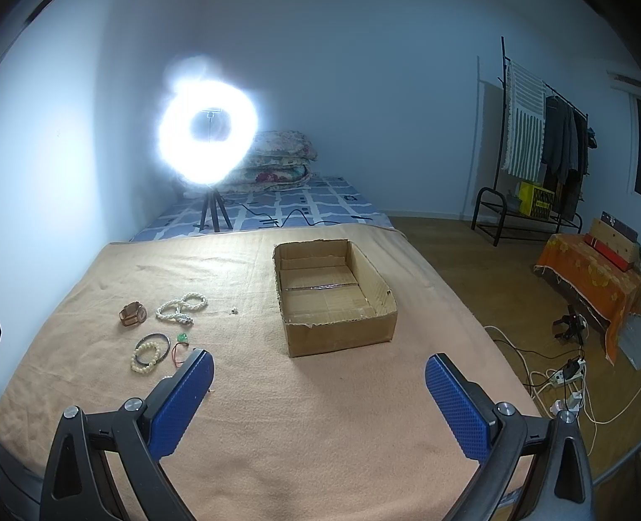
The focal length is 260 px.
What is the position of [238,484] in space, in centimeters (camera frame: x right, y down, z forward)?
(-8.7, 23.6, 18.6)

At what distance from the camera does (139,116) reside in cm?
76.6

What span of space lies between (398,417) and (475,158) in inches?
90.13

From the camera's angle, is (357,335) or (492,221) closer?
(357,335)

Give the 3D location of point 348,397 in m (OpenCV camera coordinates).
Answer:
(0.037, 0.176, 0.298)

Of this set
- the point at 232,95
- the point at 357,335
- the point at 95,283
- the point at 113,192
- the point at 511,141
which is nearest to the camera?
the point at 357,335

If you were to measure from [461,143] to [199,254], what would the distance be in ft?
6.93

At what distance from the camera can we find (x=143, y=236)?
0.81 m

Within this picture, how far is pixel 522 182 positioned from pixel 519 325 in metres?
1.49

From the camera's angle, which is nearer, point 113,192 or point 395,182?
point 113,192

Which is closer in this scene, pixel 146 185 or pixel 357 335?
pixel 357 335

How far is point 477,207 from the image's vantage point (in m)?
1.78

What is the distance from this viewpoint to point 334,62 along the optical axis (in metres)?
1.39

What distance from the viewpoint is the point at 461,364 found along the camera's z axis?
33.7cm

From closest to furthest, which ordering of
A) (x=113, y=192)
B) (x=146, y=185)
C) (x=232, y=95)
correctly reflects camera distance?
1. (x=232, y=95)
2. (x=113, y=192)
3. (x=146, y=185)

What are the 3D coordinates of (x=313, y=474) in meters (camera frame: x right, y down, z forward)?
(-0.007, 0.227, 0.205)

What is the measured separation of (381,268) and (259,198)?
80.9cm

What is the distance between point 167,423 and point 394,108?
202.2 cm

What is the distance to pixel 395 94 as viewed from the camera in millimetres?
1546

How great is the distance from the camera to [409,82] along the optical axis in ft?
4.92

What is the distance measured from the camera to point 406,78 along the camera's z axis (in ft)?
4.88

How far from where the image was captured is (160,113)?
0.94m

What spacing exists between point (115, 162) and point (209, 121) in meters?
0.41
